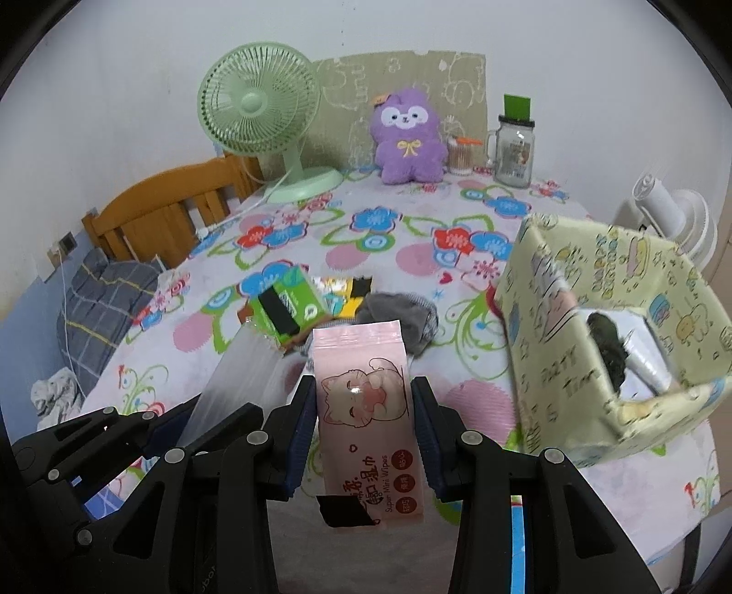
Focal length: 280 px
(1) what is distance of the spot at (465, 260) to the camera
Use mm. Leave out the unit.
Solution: 299
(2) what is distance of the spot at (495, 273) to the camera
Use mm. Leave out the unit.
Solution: 278
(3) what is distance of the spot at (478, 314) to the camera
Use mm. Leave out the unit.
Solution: 242
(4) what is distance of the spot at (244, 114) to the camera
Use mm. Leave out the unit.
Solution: 337
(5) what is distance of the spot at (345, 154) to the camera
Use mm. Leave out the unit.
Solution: 592
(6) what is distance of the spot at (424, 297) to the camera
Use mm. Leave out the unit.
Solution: 267
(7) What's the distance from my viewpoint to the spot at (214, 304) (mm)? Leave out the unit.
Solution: 305
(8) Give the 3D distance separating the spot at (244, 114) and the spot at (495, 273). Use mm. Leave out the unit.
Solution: 434
